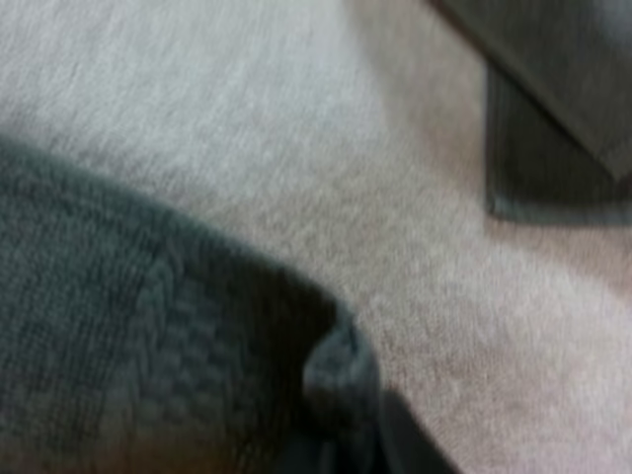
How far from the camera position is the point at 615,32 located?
30.6 cm

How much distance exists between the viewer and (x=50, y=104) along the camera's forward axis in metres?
0.289

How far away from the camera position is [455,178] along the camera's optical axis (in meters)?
0.333

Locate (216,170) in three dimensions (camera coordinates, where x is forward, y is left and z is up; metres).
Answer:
(0.303, 0.054, 0.038)

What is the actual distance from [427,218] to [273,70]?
0.373 ft

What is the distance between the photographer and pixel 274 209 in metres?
0.307

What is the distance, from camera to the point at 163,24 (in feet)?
1.008

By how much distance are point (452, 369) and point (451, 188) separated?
98 mm

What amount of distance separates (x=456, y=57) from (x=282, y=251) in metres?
0.150

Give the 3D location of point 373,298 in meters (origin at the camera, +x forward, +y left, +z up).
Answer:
(0.313, -0.026, -0.027)

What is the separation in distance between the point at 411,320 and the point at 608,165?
0.143 m

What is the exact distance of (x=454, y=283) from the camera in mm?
324

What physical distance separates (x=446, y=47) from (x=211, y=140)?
0.473ft

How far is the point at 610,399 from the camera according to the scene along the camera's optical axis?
336 mm

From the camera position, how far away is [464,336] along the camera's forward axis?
32.1cm

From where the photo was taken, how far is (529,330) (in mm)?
330

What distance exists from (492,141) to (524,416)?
15.0cm

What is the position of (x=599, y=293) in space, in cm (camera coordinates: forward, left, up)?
(34.3, -15.7, -2.7)
